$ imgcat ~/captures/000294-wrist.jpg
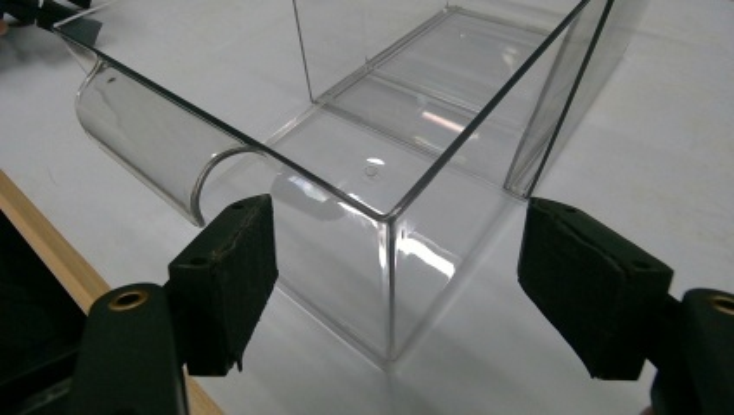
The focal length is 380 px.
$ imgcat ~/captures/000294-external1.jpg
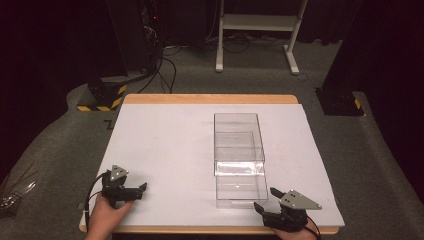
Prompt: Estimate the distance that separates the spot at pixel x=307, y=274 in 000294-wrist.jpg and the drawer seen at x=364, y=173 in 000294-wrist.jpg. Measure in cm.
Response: 7.0

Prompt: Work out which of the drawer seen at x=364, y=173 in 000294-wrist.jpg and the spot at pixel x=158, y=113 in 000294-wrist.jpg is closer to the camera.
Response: spot at pixel x=158, y=113 in 000294-wrist.jpg

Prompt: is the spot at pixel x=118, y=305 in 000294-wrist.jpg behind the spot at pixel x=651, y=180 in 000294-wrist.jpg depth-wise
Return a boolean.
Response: false

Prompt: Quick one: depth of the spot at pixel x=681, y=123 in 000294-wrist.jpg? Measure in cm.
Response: 23.4

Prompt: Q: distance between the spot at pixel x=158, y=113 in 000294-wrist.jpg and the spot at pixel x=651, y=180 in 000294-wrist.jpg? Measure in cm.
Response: 23.6

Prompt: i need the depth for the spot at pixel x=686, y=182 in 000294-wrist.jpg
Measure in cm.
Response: 20.2

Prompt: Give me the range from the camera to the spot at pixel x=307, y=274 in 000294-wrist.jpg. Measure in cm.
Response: 17.5

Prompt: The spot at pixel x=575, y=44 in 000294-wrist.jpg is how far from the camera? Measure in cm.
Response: 13.0

